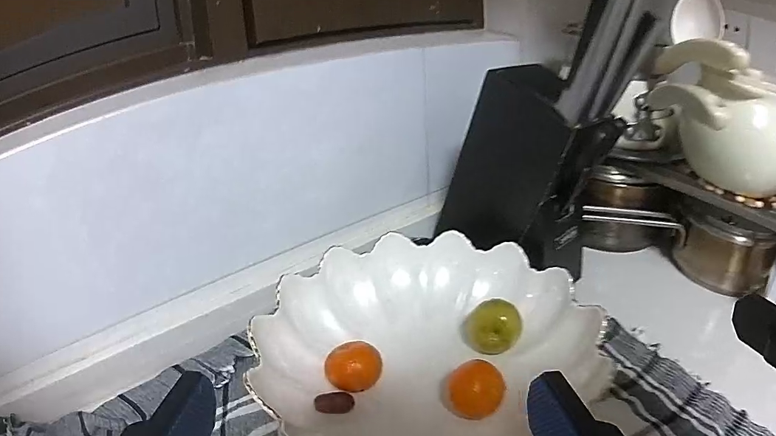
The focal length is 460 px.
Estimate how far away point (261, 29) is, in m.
0.414
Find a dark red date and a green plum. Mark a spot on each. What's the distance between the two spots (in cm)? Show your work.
Dark red date: at (332, 403), depth ~ 34.4 cm
Green plum: at (493, 327), depth ~ 37.4 cm
Gap in the image plane ~ 14.5 cm
Depth gap = 37.4 - 34.4 = 3.0 cm
Straight-line distance = sqrt(gap in the image plane**2 + depth gap**2) = sqrt(14.5**2 + 3.0**2) = 14.8 cm
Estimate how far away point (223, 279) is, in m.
0.436
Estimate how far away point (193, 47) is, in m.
0.423
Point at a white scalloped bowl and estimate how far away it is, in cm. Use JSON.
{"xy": [421, 270], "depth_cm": 45.6}
